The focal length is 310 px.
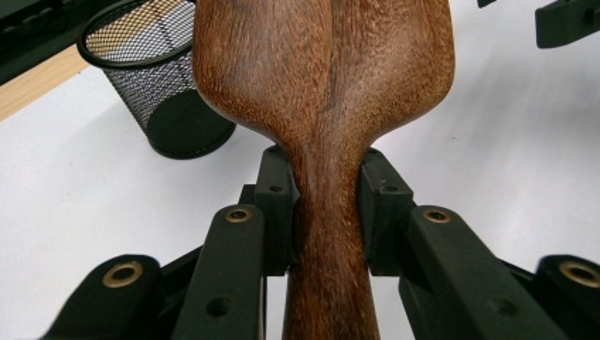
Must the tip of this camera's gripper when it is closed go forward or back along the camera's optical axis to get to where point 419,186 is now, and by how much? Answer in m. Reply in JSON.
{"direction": "forward", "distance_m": 0.127}

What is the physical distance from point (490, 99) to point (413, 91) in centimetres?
24.8

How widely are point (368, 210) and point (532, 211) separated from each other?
0.21 meters

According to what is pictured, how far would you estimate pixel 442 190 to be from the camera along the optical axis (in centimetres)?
23.7

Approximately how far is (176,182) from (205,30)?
184 mm

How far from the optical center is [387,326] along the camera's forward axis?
187 mm

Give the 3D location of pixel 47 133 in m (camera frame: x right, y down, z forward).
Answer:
(-0.242, -0.035, 0.292)

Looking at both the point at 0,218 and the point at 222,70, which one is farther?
the point at 0,218

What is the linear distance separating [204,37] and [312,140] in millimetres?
46

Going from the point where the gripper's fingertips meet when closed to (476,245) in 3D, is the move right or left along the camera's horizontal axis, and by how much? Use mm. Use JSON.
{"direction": "right", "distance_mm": 25}

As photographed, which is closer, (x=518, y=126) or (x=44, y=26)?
(x=518, y=126)

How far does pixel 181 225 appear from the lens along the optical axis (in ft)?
0.76

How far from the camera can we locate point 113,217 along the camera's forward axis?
9.31 inches

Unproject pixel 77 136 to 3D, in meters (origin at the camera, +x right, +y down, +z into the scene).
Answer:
(-0.210, -0.032, 0.287)

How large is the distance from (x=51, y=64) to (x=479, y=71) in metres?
0.50

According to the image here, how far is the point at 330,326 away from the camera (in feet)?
0.24

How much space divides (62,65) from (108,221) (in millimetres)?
266

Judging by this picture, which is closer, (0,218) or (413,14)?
(413,14)

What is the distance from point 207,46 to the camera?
0.09 metres

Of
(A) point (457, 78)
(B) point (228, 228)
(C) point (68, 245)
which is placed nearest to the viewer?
(B) point (228, 228)

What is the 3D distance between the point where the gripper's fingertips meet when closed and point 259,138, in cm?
17.2

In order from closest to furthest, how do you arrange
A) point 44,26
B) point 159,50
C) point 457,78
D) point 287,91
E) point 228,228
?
point 228,228, point 287,91, point 159,50, point 457,78, point 44,26

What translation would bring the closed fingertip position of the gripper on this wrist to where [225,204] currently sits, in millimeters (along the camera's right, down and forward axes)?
(-67, 19, 125)

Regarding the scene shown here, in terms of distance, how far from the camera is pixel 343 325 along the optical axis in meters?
0.07

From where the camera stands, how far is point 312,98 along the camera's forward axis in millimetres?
89

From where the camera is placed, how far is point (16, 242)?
0.748 ft

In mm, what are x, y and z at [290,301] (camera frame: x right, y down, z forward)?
(-2, 34, 79)
